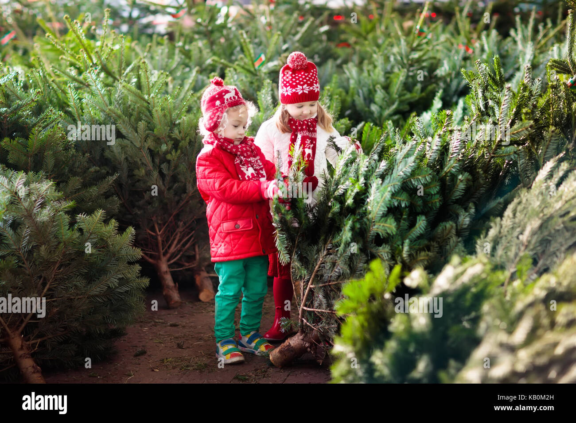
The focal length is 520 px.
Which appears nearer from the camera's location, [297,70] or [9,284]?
[9,284]

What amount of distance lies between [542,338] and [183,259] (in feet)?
12.0

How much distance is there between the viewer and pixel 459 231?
274 cm

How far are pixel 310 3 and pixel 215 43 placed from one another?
8.55 ft

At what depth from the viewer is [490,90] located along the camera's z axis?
3371 millimetres

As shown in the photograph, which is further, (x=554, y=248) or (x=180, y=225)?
(x=180, y=225)

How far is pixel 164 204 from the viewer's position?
459 centimetres

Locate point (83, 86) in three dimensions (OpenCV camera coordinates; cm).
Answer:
(-187, -114, 477)

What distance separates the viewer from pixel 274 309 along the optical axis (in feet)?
15.1

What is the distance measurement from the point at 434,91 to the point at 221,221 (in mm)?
3517

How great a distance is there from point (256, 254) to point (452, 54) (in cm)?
413

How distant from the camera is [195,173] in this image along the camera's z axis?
463 centimetres

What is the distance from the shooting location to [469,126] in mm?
3289

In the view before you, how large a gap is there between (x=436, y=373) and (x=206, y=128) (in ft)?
7.06

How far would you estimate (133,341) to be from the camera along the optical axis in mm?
3904

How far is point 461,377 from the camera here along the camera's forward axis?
1917mm

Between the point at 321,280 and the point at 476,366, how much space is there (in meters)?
1.25

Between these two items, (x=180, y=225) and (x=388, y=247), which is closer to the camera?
(x=388, y=247)

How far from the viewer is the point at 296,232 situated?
10.2 ft

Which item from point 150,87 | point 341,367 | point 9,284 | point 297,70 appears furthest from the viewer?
point 150,87

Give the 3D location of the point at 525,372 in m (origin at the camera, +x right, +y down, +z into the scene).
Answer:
(0.87, 0.59, 1.92)

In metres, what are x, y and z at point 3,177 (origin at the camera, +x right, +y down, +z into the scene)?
(-1.67, -0.20, 3.06)

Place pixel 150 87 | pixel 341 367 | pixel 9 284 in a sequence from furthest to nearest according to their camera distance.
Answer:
pixel 150 87 > pixel 9 284 > pixel 341 367
